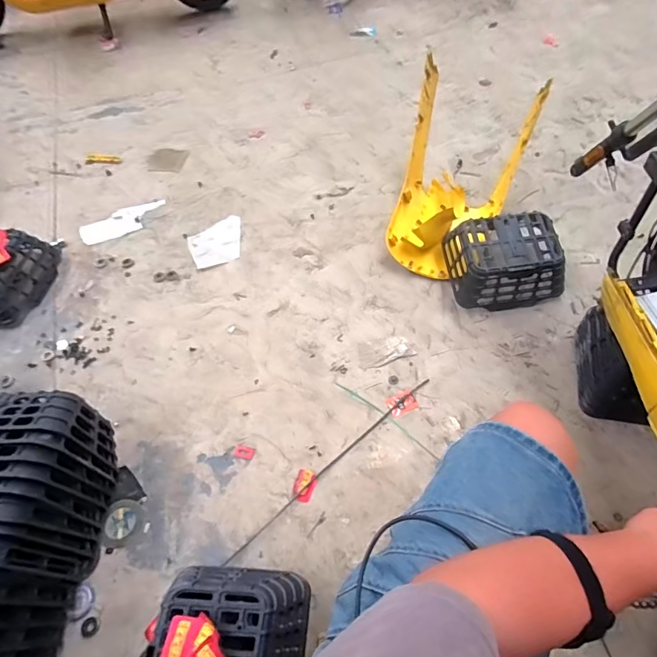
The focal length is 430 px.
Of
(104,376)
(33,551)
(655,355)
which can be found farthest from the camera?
(104,376)

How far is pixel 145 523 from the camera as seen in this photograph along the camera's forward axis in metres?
0.979

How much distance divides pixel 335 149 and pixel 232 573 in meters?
1.466

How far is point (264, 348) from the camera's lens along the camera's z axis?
3.969 ft

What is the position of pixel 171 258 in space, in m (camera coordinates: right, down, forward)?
(-0.496, -0.217, 1.475)

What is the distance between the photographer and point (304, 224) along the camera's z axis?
1.479m

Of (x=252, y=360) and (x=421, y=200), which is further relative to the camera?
(x=421, y=200)

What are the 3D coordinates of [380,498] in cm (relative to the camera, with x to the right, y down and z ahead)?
(12.1, 38.7, 92.8)

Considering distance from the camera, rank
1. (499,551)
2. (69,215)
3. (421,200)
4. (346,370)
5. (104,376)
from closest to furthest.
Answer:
(499,551)
(346,370)
(104,376)
(421,200)
(69,215)

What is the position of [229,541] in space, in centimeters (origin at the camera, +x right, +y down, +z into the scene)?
(-21.1, 46.7, 92.5)

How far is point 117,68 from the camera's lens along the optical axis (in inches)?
88.51

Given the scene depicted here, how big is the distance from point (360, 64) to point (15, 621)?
7.331ft

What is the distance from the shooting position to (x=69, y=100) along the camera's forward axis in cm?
213.4

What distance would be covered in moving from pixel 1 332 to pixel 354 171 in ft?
4.031

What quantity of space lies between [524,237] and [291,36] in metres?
1.822

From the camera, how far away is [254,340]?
1235 mm

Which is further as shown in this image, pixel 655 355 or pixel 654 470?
pixel 654 470

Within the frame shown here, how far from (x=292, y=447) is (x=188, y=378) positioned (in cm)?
35.8

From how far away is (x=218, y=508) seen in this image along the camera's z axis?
0.974m

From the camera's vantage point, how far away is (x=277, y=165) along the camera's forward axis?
1697 millimetres

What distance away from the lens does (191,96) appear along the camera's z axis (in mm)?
2006

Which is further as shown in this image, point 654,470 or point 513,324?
point 513,324

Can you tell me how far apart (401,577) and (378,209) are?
4.135 feet
